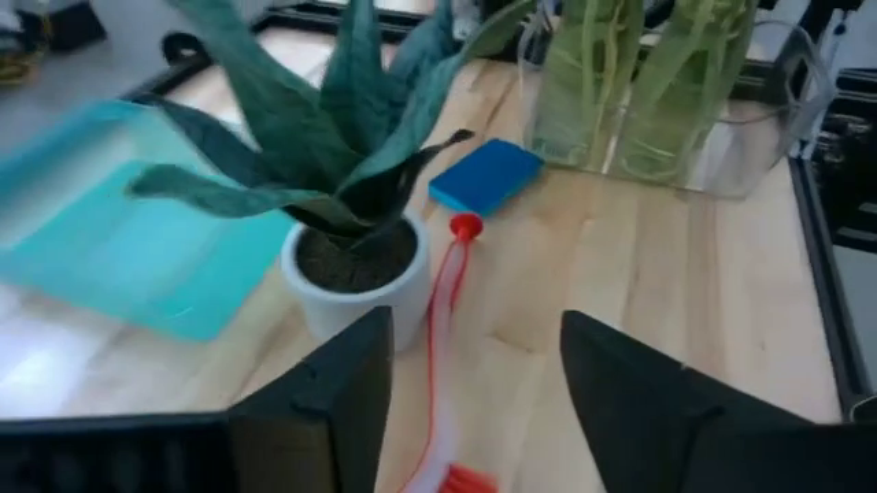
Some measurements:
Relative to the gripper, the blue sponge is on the right.
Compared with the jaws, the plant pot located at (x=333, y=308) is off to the left.
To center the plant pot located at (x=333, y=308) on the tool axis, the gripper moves 7.5 cm left and 6.7 cm down.
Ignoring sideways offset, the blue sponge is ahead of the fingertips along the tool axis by 33.2 cm.
